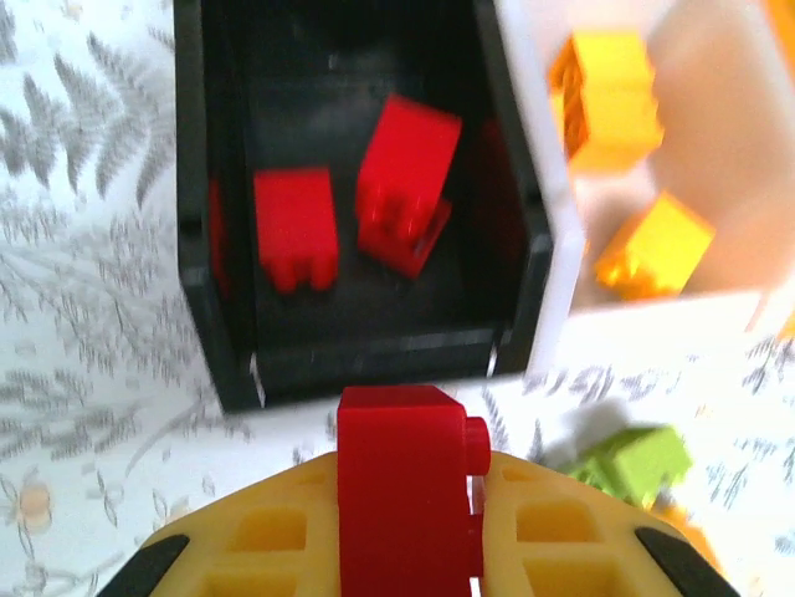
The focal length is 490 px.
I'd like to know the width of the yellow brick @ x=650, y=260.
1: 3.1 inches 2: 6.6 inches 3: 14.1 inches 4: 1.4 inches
4

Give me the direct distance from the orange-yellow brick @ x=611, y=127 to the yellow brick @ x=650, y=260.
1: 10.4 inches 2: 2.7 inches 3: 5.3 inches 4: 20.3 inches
2

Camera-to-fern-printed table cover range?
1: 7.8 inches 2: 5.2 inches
1

